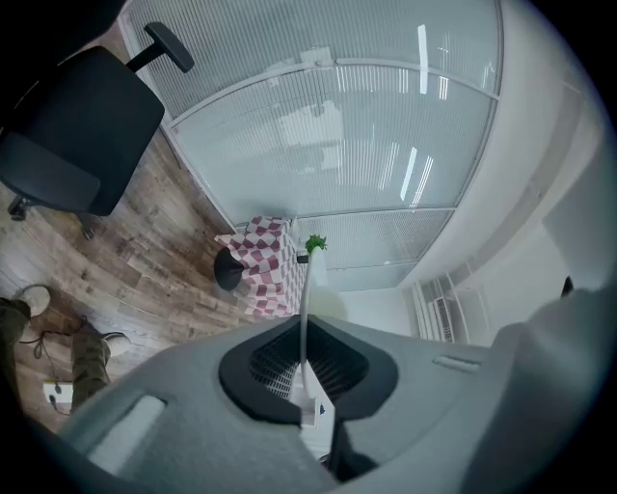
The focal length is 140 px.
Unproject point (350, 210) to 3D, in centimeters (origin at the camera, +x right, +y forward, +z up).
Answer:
(40.8, 127.9, 32.3)

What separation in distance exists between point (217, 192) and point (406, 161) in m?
1.552

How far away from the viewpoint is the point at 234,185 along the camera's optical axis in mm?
1089

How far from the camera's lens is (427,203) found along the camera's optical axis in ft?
3.665

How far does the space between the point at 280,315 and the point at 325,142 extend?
4.021 ft

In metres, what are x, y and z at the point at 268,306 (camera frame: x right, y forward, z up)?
(-0.251, 0.927, -0.408)

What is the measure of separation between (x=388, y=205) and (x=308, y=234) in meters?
0.844

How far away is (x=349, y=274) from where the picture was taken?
7.605 ft

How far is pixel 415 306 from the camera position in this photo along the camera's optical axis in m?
2.685

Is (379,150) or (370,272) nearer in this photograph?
(379,150)

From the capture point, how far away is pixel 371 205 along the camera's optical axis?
3.997ft

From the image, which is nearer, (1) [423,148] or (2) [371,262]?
(1) [423,148]

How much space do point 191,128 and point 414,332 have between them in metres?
4.407

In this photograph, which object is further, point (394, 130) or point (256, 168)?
point (256, 168)

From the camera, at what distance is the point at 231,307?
1.345 meters

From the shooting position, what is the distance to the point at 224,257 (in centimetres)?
128.1

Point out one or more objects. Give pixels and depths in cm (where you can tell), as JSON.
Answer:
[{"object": "table", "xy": [265, 265], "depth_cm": 89.0}, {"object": "plate", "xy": [305, 288]}, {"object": "small green plant", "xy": [315, 243]}]

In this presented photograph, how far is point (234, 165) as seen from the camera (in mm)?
946
